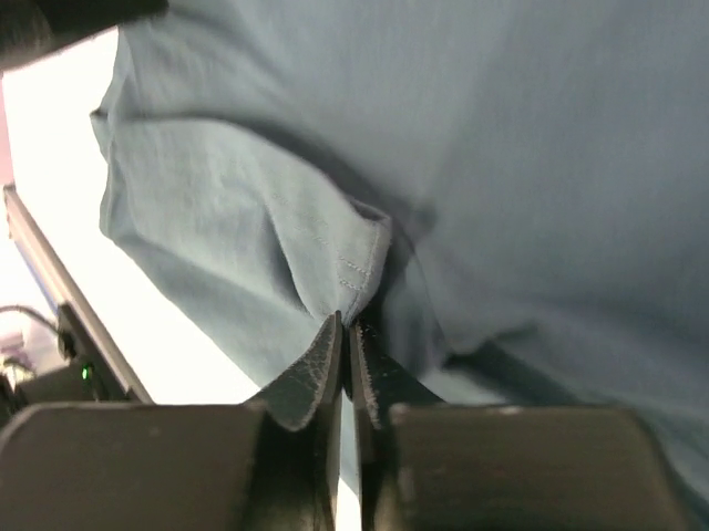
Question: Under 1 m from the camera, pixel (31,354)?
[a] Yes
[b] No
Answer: a

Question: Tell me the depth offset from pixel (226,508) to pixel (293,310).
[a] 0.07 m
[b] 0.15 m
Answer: b

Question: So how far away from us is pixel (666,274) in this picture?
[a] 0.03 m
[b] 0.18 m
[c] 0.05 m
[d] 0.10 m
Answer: d

